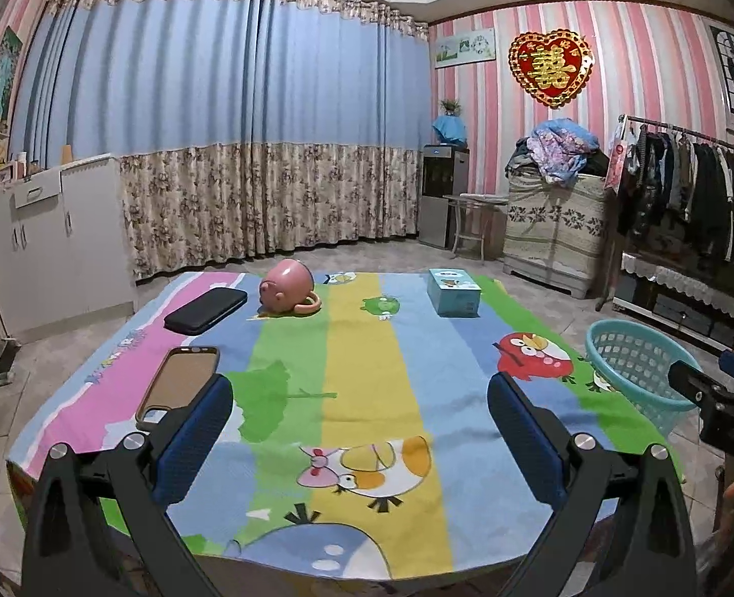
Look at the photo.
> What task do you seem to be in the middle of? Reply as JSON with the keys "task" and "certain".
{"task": "handling or tidying small items on a table", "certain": false}
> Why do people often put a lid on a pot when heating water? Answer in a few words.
To trap heat and boil faster
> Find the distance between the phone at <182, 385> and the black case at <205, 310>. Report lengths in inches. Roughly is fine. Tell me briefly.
The Euclidean distance from the phone at <182, 385> to the black case at <205, 310> measures 7in.
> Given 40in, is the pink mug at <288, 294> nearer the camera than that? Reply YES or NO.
YES.
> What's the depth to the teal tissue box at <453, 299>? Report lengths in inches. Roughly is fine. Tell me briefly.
The estimated depth of the teal tissue box at <453, 299> from the camera is 20in.
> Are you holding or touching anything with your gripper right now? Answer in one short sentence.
No, my gripper doesn't appear to be holding anything.
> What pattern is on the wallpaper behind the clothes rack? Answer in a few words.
Pink and white vertical stripes
